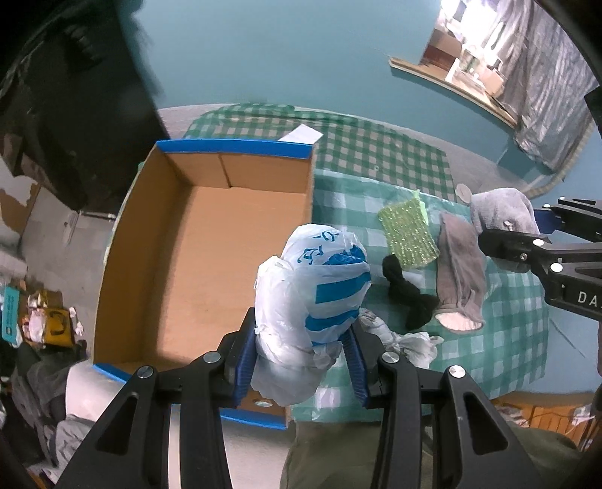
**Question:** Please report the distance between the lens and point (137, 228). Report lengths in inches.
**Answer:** 9.8

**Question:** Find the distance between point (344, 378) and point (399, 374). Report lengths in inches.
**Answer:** 9.7

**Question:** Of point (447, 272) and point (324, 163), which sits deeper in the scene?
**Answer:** point (324, 163)

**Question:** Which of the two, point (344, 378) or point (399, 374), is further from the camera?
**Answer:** point (344, 378)

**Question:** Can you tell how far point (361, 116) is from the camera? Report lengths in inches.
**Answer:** 32.5

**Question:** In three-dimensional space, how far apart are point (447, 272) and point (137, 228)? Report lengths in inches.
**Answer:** 17.8

